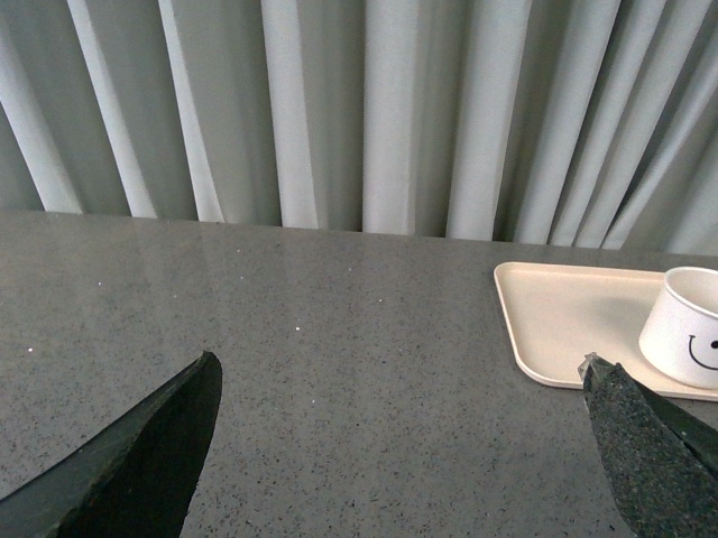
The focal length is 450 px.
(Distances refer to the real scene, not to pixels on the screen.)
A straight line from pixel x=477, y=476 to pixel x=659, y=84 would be 512 mm long.
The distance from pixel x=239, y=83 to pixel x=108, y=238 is 317 mm.
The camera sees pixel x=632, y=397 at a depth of 82 mm.
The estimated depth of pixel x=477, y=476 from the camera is 352 mm.
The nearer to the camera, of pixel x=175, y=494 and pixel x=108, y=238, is pixel x=175, y=494.
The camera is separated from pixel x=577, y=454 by 371 mm.
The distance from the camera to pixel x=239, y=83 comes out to 642 mm.
